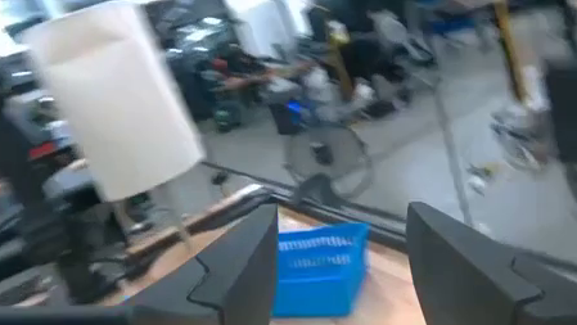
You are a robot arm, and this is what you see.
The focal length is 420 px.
Input: Compare the depth of the spot at [167, 35] and the spot at [450, 111]. Which is farther?
[a] the spot at [450, 111]
[b] the spot at [167, 35]
Output: [b]
Input: Going by depth from the camera, is the spot at [256, 147] the nearer one relative to the spot at [270, 121]?
[a] Yes
[b] No
Output: [a]
Input: distance from the spot at [419, 41] to the spot at [213, 122]?
[a] 5.2 metres
[b] 2.8 metres
Output: [b]
Input: What's farther from the viewpoint: the spot at [213, 122] or the spot at [302, 145]?
[a] the spot at [213, 122]
[b] the spot at [302, 145]
Output: [a]
